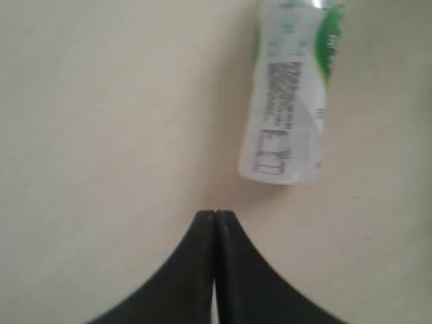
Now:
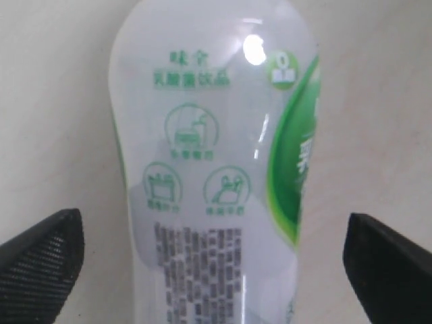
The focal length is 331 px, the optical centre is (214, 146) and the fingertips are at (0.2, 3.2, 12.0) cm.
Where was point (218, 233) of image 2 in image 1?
[292, 63]
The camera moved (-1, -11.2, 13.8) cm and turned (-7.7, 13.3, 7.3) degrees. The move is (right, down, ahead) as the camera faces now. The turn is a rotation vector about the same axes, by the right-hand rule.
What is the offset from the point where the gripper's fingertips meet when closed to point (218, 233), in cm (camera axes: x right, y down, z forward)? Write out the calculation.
In image 1: (292, 63)
Lens distortion: small
Without the rotation = (292, 63) rotated by (7.7, -13.3, -7.3) degrees = (201, 12)
Disparity in y = 12 - 233 = -221 px
Pixels from centre = 12 - 146 = -134 px
Depth = (focal length * move down - pixels from centre * move ahead) / disparity = (331 * (-11.2) - (-134) * 13.8) / (-221) = (-3707.2 - (-1849.2)) / (-221) = -1858 / (-221) = 8.4 cm
Right of the camera = (x - centre x) * depth / focal length = (218 - 214) * 8.4 / 331 = 0.1 cm
Down from the camera = (y - centre y) * depth / focal length = (233 - 146) * 8.4 / 331 = 2.2 cm
Offset = (right, down, depth) - fingertips = (0.1, 2.2, 8.4) - (0.2, 3.2, 12.0) = (-0.1, -1.0, -3.6) cm
If I closed now, would that point be between the fingertips? no
